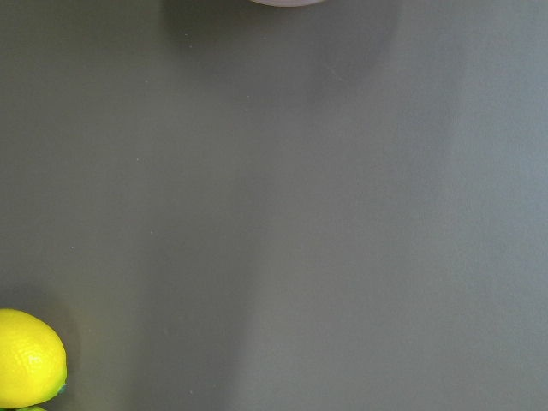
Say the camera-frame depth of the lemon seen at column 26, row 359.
30.3 cm.
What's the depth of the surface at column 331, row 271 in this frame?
33.4 cm.
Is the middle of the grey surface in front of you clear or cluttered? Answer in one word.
Clear
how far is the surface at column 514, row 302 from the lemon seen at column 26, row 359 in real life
38.9 cm.
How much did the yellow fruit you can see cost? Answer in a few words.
Can't tell from the photo
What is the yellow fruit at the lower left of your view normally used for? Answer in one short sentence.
It is normally used to add a sour flavour to food and drinks.
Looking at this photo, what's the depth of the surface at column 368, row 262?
33.2 cm.
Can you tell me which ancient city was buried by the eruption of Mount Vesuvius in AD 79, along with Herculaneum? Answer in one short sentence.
Pompeii was buried by that eruption.
